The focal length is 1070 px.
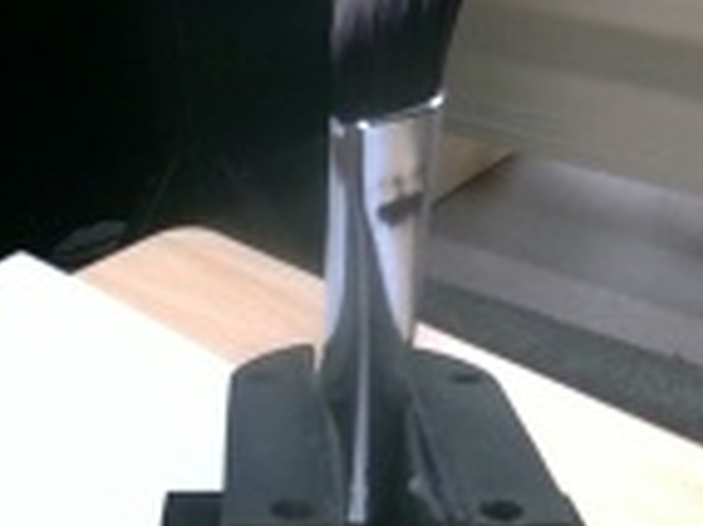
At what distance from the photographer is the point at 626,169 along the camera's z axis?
4.973ft

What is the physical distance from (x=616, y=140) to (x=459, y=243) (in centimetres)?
45.7

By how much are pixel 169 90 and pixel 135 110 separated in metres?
0.055

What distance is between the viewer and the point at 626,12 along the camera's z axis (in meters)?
1.420

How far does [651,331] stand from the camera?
64.63 inches

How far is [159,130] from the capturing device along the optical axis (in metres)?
1.202

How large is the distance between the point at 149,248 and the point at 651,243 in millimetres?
1451

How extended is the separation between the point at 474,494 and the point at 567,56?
58.25 inches

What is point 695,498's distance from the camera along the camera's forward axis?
1.250 feet

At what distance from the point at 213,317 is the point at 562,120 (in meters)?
1.133

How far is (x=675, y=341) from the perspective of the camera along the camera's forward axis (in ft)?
5.288

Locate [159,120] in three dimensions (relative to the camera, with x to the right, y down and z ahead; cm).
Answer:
(-21.6, -15.8, 120.0)

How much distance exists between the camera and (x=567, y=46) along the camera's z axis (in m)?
1.496

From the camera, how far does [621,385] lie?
1.528m

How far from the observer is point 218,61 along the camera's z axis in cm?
118.7

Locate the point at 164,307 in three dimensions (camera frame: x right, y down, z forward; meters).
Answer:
(-0.089, 0.021, 0.501)

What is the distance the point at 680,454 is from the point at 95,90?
2.796 feet

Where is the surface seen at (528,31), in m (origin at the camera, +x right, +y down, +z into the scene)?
(0.238, -0.312, 1.523)
